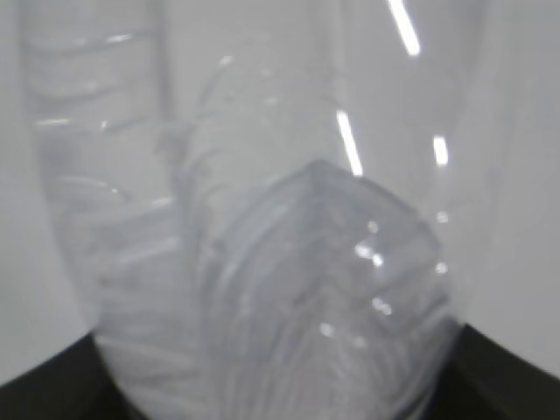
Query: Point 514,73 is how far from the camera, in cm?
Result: approx. 27.3 centimetres
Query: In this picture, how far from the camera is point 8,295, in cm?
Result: approx. 26.5 centimetres
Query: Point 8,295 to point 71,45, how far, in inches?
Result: approx. 6.5 inches
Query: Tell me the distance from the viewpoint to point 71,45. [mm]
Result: approx. 287 millimetres
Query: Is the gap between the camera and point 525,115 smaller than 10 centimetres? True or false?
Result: false
